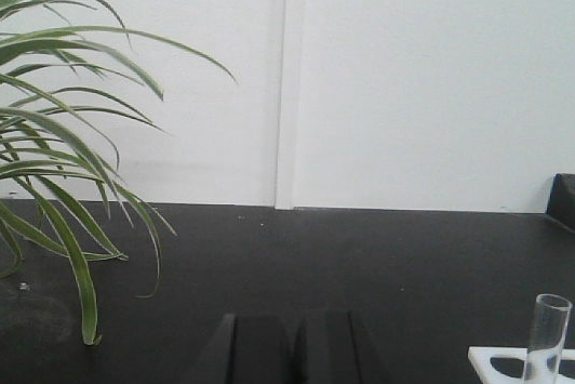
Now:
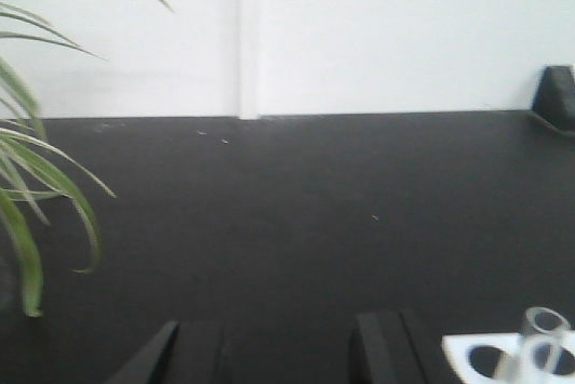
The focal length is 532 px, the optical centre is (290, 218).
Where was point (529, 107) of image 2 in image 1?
[544, 211]
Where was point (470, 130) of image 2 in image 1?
[489, 226]
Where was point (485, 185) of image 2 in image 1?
[506, 270]
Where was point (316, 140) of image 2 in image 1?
[345, 227]
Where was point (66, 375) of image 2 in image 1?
out of view
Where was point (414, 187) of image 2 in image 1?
[438, 268]
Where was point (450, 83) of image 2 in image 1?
[468, 186]
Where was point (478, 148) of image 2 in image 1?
[497, 241]
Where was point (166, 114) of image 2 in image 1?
[210, 202]
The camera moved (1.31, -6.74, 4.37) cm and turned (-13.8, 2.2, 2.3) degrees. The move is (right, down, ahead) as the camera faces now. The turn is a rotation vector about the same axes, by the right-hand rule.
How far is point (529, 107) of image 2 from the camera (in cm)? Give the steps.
In image 1: (544, 211)
Lens distortion: small
Without the rotation = (544, 211) rotated by (13.8, -2.2, -2.3) degrees = (525, 71)
Disparity in y = 71 - 107 = -36 px
Pixels from centre = 71 - 218 = -147 px
Depth = (focal length · move down - pixels from centre · move ahead) / disparity = (532 · (-6.74) - (-147) · 4.37) / (-36) = (-3585.68 - (-642.39)) / (-36) = -2943.29 / (-36) = 81.8 cm
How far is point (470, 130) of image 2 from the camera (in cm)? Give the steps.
In image 1: (489, 226)
Lens distortion: small
Without the rotation = (489, 226) rotated by (13.8, -2.2, -2.3) degrees = (469, 89)
Disparity in y = 89 - 130 = -41 px
Pixels from centre = 89 - 218 = -129 px
Depth = (focal length · move down - pixels from centre · move ahead) / disparity = (532 · (-6.74) - (-129) · 4.37) / (-41) = (-3585.68 - (-563.73)) / (-41) = -3021.95 / (-41) = 73.7 cm
